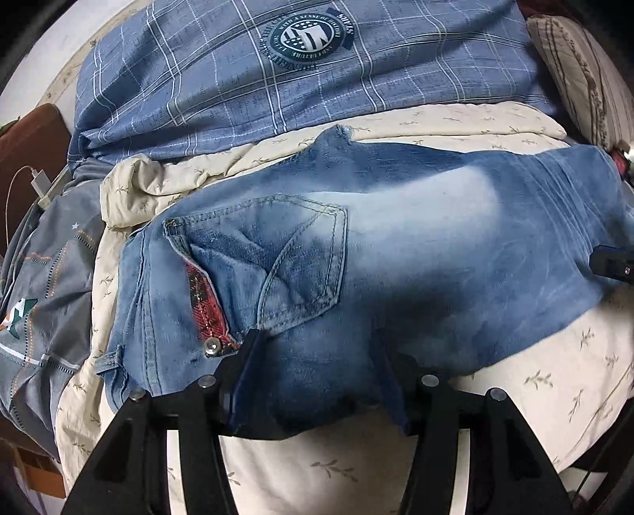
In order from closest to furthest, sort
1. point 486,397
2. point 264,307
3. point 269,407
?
point 486,397
point 269,407
point 264,307

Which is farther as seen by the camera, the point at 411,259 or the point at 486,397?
the point at 411,259

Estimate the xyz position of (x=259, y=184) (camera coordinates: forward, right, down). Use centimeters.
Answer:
(18.9, -4.7, -7.3)

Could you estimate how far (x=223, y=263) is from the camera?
0.148m

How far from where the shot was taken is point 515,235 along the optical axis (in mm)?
137

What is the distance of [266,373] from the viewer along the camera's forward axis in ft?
0.378

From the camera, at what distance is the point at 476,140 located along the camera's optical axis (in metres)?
0.227

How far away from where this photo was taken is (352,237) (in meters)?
0.153

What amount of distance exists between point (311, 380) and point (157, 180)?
364 mm

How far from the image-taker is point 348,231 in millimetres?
155

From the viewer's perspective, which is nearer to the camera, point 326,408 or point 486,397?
point 486,397

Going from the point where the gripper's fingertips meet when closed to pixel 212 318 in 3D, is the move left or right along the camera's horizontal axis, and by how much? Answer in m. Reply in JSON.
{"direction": "left", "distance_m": 0.058}

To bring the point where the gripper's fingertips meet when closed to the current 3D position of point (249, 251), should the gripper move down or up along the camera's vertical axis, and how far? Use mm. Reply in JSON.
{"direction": "up", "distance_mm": 48}

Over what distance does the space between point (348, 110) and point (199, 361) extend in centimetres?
36.9

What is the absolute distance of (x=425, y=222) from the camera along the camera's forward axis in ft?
0.498

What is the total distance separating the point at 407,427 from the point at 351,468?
7.1 centimetres

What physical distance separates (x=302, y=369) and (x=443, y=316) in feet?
0.275

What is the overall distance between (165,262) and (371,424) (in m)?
0.171

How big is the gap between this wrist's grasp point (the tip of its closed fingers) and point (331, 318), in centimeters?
1.3

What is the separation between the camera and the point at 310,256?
15.0 cm

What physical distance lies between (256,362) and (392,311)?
77 mm

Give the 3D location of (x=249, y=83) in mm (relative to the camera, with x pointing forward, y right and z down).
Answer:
(280, -102, -289)

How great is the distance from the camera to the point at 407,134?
25.6cm

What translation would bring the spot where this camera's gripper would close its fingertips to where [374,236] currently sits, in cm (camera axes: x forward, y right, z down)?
(2.2, 3.8, -5.8)

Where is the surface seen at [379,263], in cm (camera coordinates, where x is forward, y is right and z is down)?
(14.4, 3.8, -0.5)

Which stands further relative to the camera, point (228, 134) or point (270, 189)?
point (228, 134)

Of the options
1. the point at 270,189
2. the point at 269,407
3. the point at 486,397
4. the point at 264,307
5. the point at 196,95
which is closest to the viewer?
the point at 486,397
